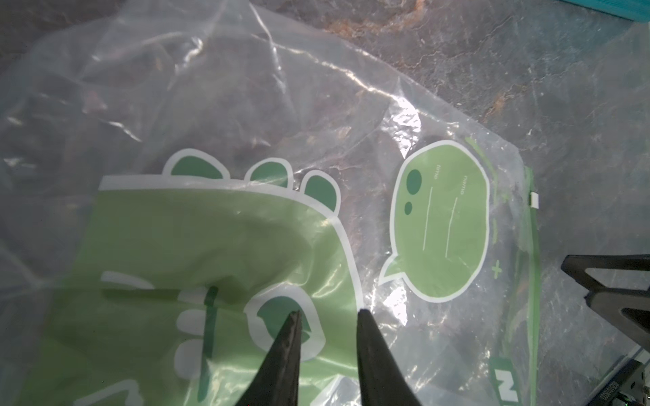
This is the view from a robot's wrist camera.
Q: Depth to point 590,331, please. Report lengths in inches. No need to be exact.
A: 11
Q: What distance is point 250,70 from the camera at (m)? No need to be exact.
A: 0.12
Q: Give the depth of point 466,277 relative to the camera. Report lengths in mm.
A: 187
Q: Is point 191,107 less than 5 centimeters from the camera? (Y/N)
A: N
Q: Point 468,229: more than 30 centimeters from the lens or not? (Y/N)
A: N
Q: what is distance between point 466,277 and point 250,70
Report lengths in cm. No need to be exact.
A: 21
